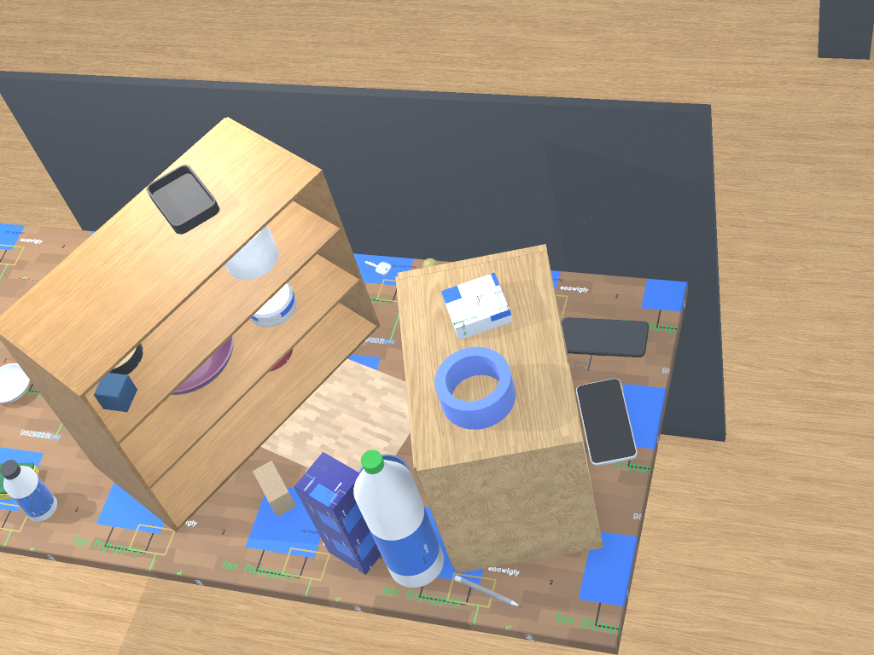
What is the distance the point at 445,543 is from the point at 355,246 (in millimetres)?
1034

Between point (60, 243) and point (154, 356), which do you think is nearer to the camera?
point (154, 356)

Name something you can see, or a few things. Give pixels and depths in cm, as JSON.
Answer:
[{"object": "pen", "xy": [486, 590], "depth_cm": 211.2}, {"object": "phone", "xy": [606, 422], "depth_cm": 224.8}]

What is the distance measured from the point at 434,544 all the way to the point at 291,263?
0.499 meters

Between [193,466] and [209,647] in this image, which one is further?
[209,647]

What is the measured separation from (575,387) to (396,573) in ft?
1.450

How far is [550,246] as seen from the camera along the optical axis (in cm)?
279.1

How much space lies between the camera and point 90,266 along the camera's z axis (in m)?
2.116

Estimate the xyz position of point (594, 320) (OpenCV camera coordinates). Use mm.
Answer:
(268, -12, 2373)

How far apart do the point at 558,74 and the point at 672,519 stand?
4.889 ft

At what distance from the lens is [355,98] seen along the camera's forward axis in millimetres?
2579

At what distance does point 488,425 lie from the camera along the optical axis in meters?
1.921

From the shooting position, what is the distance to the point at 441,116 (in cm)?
255.9

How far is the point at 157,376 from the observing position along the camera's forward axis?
2.137m

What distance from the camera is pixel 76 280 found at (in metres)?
2.105

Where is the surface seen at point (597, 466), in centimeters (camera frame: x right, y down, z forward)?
(25.5, 22.0, 221.1)

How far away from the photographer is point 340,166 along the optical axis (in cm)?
275.4

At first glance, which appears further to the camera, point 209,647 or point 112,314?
point 209,647
